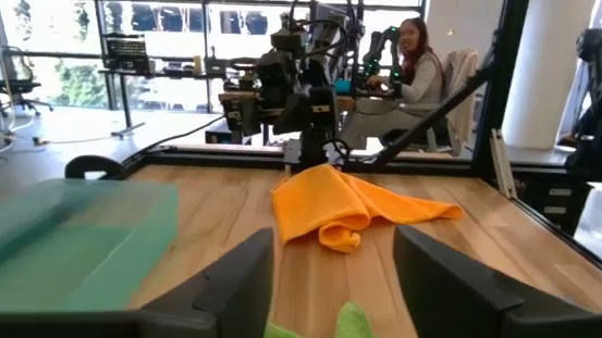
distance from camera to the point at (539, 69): 11.4 feet
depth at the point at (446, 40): 12.0 feet
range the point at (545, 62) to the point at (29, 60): 17.8 feet
